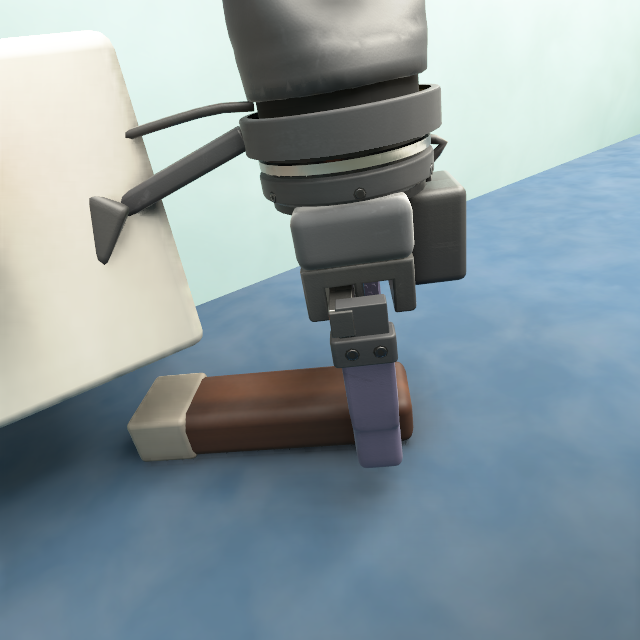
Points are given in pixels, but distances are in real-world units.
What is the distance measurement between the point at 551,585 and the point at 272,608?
9.5cm

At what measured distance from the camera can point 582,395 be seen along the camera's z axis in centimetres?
22.9

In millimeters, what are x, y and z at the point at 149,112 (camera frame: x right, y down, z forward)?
(-357, -434, 953)

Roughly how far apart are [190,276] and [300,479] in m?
0.980

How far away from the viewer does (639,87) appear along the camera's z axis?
6.514 feet

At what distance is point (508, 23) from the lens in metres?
1.435

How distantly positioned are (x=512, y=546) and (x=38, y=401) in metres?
0.183

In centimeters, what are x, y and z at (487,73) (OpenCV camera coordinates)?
(53.5, -78.7, 145.5)

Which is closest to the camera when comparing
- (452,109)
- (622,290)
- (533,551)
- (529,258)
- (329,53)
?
(329,53)

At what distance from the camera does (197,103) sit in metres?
1.000

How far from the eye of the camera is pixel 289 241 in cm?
124.7

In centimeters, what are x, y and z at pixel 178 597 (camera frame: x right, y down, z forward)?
(-5.2, 10.2, 16.8)

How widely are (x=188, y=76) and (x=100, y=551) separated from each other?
3.325ft

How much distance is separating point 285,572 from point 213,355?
17.3cm

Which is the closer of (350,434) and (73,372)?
(73,372)

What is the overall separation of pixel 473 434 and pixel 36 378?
0.187 metres

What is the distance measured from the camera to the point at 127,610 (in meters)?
0.167

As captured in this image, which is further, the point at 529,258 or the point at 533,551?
the point at 529,258

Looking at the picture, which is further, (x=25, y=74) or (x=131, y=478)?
(x=131, y=478)

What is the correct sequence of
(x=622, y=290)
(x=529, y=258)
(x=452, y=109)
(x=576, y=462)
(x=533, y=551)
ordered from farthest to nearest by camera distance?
(x=452, y=109) → (x=529, y=258) → (x=622, y=290) → (x=576, y=462) → (x=533, y=551)

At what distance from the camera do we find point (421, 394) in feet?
0.813

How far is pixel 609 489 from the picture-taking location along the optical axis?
7.12 inches

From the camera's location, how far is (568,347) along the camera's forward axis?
0.265m
